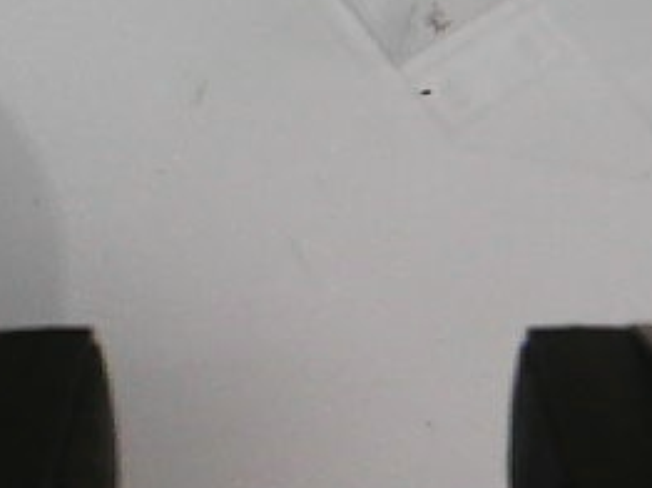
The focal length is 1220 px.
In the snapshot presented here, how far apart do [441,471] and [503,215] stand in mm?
77

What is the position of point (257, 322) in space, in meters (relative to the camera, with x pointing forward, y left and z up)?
(0.350, 0.019, -0.022)

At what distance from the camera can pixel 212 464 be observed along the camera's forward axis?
1.103 feet

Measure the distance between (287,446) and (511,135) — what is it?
117 millimetres

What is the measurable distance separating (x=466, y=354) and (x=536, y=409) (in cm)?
24.6

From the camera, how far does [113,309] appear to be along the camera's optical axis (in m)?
0.347

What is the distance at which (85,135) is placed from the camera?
0.363 metres

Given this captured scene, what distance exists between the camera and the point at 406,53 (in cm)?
38.4

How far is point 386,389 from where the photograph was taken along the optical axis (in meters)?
0.348

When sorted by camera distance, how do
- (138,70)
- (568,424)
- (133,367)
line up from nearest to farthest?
(568,424) → (133,367) → (138,70)

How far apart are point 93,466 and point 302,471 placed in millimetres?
235

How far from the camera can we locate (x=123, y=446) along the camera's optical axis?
1.098ft

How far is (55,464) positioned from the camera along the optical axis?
0.096m

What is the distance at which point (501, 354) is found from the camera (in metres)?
0.355

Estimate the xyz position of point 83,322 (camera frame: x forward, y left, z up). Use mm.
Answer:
(343, 67, -22)

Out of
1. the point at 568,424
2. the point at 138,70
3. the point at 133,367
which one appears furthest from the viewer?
the point at 138,70

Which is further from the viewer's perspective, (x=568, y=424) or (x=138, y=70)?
(x=138, y=70)

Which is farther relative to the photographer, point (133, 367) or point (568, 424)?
point (133, 367)

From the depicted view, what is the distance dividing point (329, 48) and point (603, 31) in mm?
89

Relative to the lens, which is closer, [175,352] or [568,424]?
[568,424]

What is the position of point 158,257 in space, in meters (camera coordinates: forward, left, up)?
(0.353, 0.048, -0.004)

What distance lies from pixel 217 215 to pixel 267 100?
40mm

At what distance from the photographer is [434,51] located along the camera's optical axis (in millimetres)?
385
